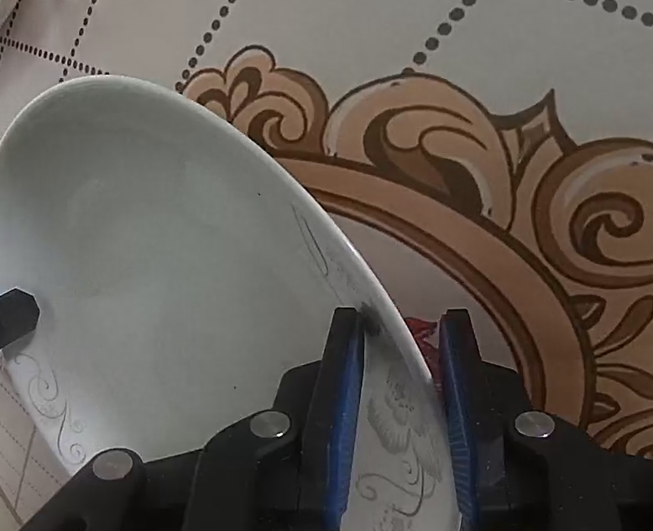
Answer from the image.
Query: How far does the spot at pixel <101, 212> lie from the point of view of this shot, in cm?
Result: Around 17.2 centimeters.
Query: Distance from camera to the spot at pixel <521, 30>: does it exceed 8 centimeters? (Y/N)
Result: Y
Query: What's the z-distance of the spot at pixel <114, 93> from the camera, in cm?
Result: Looks like 13.2 centimeters.
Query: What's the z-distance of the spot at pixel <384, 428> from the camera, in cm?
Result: Approximately 14.0 centimeters.
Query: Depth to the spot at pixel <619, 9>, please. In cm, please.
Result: Looks like 9.2 centimeters.
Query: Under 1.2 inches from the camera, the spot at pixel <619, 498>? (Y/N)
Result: N
